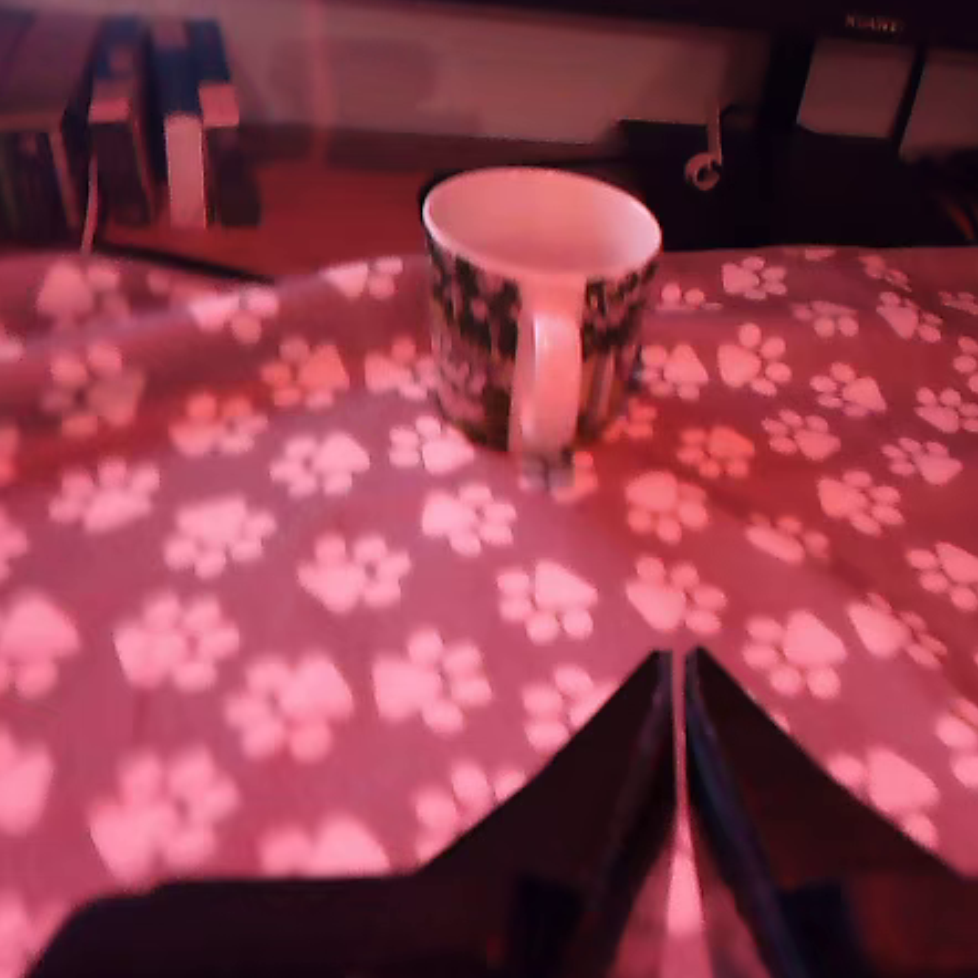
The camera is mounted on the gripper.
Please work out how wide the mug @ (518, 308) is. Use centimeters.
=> 7.3 cm
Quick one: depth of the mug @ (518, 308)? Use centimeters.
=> 32.2 cm
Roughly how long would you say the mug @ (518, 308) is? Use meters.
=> 0.107 m
